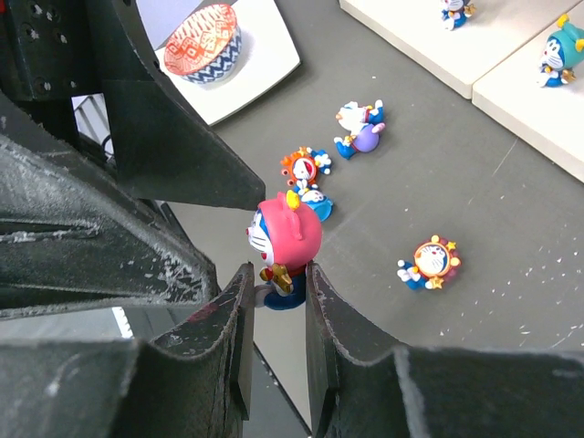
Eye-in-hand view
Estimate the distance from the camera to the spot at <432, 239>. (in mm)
292
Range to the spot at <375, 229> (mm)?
336
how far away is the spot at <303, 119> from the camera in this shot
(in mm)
424
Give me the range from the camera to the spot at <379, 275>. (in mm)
320
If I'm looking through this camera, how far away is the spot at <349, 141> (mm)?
352
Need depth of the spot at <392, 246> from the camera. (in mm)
324
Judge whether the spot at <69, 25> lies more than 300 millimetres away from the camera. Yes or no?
No
